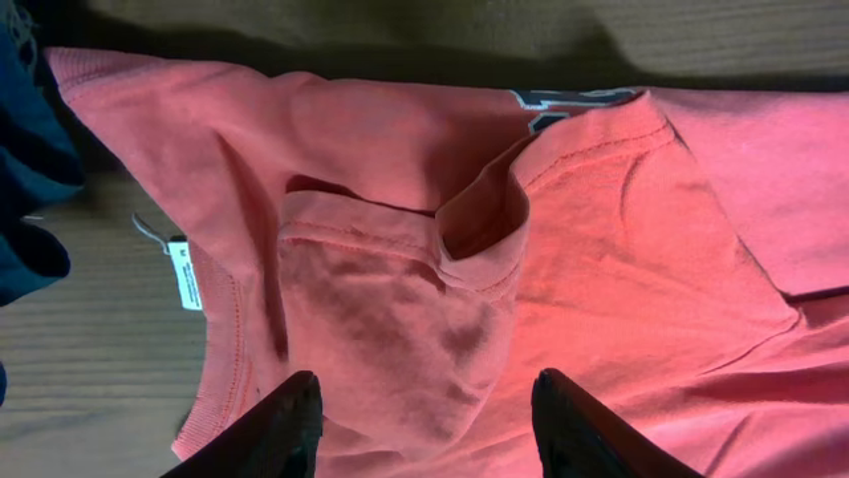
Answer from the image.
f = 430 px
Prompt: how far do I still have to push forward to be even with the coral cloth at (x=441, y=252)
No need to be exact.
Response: 3 inches

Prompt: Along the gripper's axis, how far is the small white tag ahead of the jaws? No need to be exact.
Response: 4 inches

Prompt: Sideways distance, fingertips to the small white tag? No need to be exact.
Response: left: 4 inches

